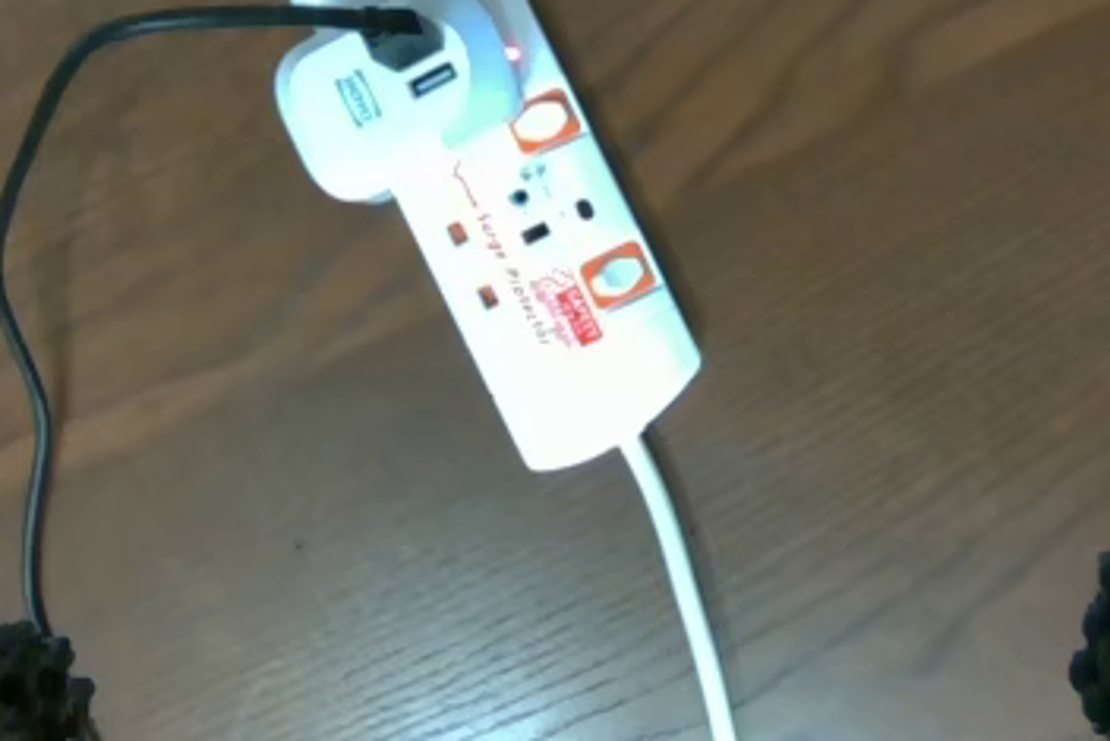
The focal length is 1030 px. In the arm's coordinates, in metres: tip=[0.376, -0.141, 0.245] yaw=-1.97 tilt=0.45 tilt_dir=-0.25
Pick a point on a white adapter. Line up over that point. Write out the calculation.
White adapter: pixel (449, 130)
Going straight down, the gripper lands at: (587, 424)
Gap right in the picture ≈ -0.040 m
Gap up in the picture ≈ 0.086 m
Picture right, in the arm's axes = (cos(yaw), sin(yaw)) = (cos(-1.97), sin(-1.97)) = (-0.389, -0.921)
Picture up, in the arm's axes = (-sin(yaw), cos(yaw)) = (0.921, -0.389)
Move = gap right × picture right + gap up × picture up = -0.040 × (-0.389, -0.921) + 0.086 × (0.921, -0.389) = (0.095, 0.003) m
Goal = tip + move = (0.376, -0.141) + (0.095, 0.003) = (0.471, -0.138) m
Distance to move = √(0.095² + 0.003²) = 0.095 m
Lined up already (within 0.02 m)? 0.095 ≥ 0.02, so no
